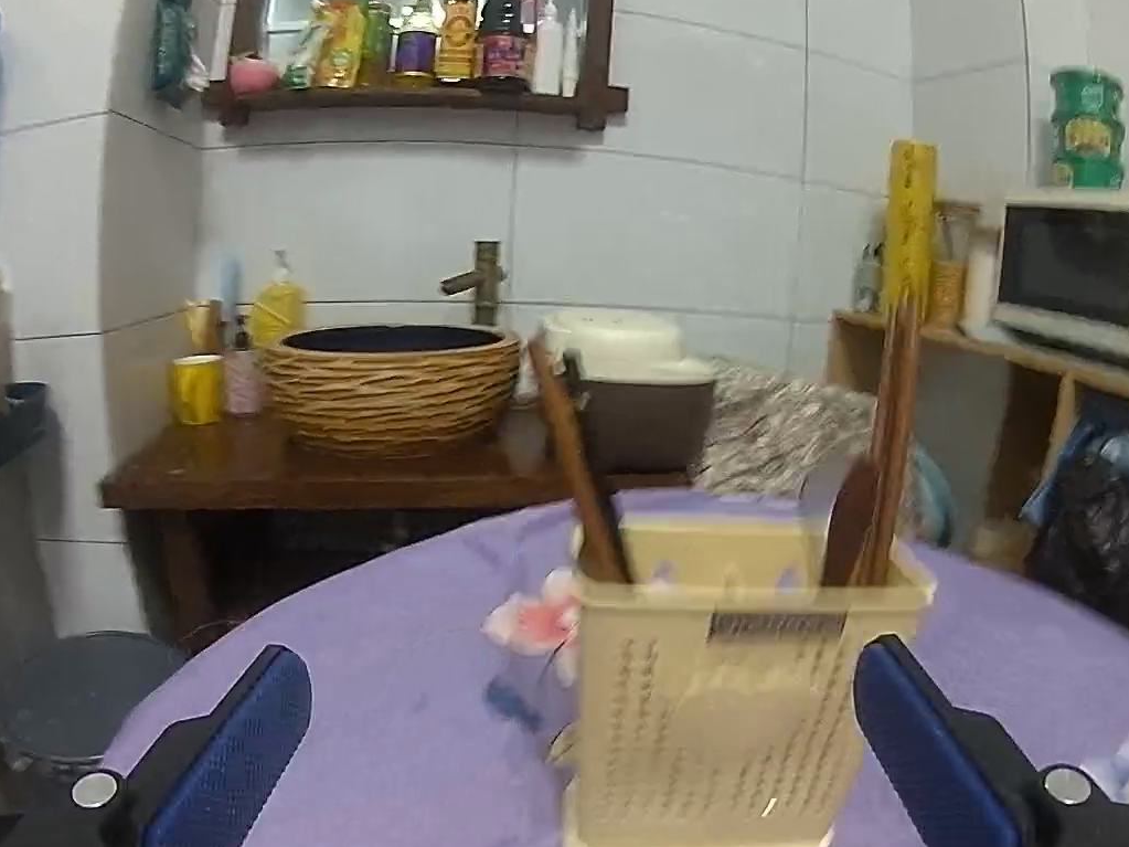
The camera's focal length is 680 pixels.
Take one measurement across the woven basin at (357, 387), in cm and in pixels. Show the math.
True span ≈ 33.1 cm
Opposite edges: (269, 390), (511, 390)
Apparent span = 511 - 269 = 242 px
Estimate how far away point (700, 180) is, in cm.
124.2
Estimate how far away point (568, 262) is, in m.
1.238
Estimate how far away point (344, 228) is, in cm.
112.7
